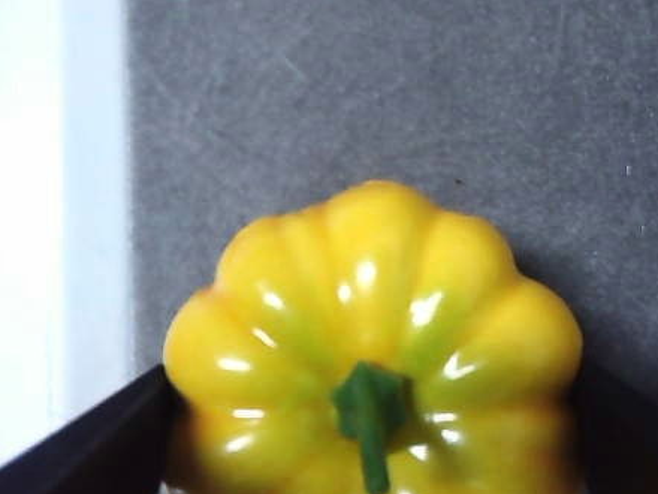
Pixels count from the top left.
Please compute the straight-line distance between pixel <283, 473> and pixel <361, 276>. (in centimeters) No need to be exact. 3 cm.
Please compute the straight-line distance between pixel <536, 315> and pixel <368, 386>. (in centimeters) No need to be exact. 3 cm.
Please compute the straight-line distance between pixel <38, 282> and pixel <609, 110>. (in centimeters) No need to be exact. 15 cm.
